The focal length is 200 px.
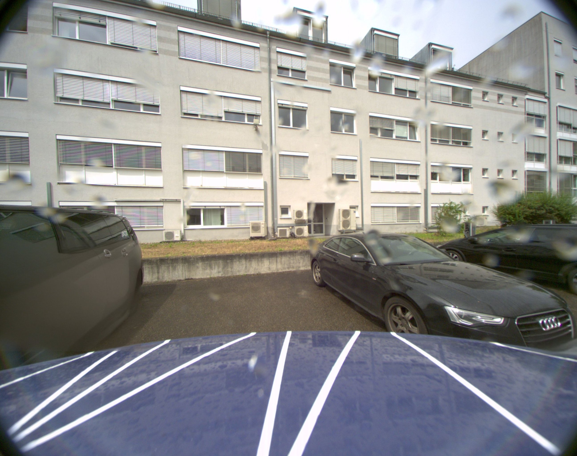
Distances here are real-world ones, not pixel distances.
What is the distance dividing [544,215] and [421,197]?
5939mm

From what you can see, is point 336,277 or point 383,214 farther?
point 383,214

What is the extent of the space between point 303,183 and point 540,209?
13254 millimetres

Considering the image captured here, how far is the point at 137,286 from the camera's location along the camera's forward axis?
14.7 ft

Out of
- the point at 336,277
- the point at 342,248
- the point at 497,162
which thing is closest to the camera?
the point at 336,277

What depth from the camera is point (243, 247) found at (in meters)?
9.10

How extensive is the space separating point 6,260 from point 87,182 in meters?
9.23

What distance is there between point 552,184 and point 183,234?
101 feet

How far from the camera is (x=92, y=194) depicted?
31.8 ft

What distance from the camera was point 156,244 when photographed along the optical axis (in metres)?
10.3

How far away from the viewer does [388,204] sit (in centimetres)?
1399

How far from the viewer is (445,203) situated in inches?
602

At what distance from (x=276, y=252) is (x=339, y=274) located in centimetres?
370

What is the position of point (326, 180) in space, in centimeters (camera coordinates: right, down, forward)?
(228, -310, 1273)

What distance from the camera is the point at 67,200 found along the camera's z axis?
31.0 feet

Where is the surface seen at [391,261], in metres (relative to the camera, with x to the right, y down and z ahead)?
(2.26, 0.70, 4.48)

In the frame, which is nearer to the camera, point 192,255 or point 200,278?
point 200,278

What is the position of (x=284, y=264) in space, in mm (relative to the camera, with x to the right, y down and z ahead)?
(-166, 1090, 6526)

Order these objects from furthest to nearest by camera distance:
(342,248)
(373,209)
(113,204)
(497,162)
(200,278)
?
(497,162) → (373,209) → (113,204) → (200,278) → (342,248)

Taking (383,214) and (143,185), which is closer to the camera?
(143,185)

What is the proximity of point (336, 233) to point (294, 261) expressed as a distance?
708 cm

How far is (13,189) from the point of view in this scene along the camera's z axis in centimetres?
895

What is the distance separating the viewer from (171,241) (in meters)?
10.3
